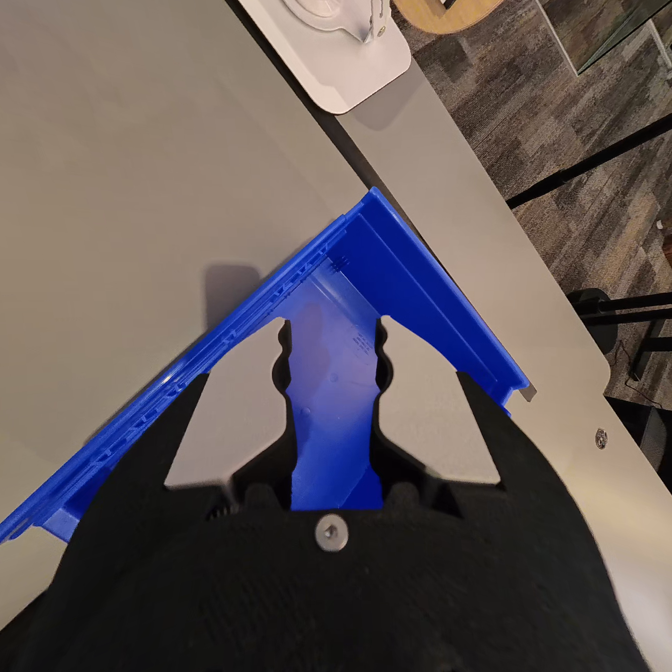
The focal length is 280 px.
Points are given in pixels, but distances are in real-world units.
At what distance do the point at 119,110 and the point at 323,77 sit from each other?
20.0 centimetres

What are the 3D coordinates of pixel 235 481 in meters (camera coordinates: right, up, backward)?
(-0.023, -0.033, -0.064)

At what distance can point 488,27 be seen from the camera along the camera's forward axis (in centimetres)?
150.1

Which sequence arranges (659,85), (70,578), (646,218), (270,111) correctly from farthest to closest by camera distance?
(659,85), (646,218), (270,111), (70,578)

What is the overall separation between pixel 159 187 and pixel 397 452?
0.937 feet

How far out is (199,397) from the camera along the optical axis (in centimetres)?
8.4

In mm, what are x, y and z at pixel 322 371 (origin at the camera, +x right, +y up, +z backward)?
(-13, -35, -283)

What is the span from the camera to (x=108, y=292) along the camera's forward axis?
22.4 centimetres

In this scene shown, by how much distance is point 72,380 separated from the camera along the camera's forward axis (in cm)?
21.2

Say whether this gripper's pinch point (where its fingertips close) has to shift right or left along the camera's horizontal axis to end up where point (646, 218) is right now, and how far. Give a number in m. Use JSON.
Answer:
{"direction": "right", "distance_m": 2.180}

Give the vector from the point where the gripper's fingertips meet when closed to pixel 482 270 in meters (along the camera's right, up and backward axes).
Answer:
(0.197, 0.082, -0.232)

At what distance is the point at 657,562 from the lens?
1.767 ft

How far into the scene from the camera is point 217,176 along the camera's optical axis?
10.20 inches

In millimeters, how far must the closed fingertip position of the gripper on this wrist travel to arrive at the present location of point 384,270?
128

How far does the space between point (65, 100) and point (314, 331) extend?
26.9cm

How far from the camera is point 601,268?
1.72 metres

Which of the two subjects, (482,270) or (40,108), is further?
(482,270)

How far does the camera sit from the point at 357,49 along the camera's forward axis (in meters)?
0.32

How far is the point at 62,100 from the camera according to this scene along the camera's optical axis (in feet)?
0.72

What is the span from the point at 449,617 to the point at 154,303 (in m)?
0.27

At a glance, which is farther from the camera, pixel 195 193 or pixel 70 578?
pixel 195 193

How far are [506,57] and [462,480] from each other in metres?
2.33

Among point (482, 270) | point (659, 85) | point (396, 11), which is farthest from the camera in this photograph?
point (659, 85)

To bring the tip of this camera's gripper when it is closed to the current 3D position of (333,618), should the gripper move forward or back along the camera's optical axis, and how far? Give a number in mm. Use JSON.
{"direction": "back", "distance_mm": 105}

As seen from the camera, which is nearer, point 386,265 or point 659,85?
point 386,265

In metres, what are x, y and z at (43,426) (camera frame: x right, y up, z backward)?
(-0.212, -0.066, -0.205)

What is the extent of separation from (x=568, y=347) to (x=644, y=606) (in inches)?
20.63
